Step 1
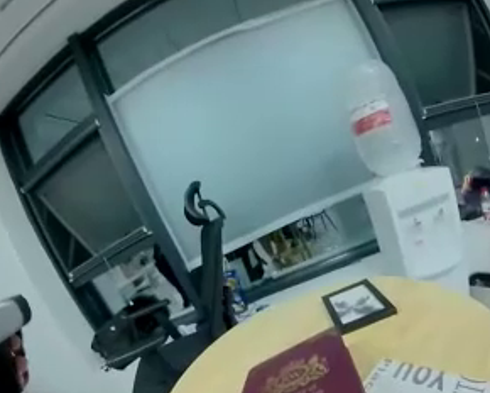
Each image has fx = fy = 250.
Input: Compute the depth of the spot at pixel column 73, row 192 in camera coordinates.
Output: Roughly 1.81m
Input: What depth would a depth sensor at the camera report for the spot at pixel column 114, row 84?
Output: Roughly 1.77m
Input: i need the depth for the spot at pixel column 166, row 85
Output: Roughly 1.64m
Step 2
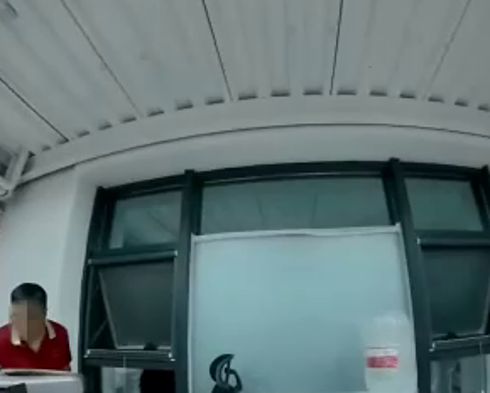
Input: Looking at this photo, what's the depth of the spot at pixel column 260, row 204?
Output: Roughly 2.15m
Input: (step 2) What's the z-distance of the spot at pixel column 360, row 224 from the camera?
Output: Roughly 1.93m
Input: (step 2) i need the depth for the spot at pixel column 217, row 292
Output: Roughly 1.76m
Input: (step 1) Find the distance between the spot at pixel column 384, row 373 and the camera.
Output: Roughly 0.22m
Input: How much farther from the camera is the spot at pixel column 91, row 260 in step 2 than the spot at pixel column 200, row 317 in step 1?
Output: 0.52m
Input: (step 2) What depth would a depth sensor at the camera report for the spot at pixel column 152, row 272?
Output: Roughly 1.97m
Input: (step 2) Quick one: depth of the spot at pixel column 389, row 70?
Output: Roughly 1.67m
